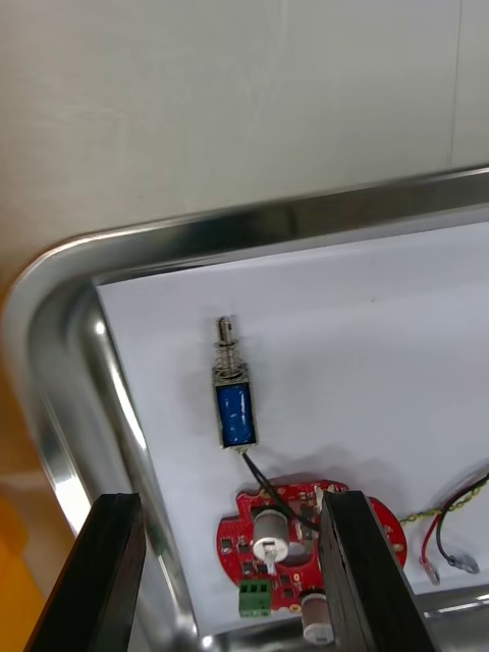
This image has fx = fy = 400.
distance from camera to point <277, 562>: 20 cm
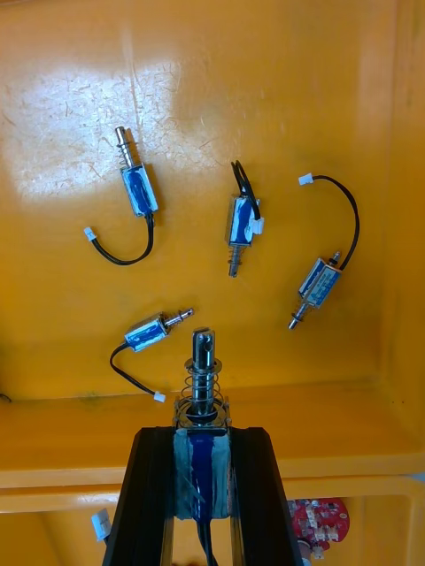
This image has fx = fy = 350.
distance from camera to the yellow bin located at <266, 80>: 20 cm
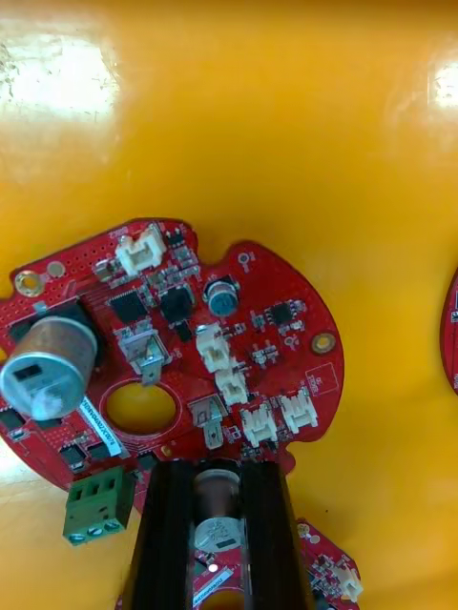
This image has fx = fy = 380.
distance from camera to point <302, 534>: 13 cm
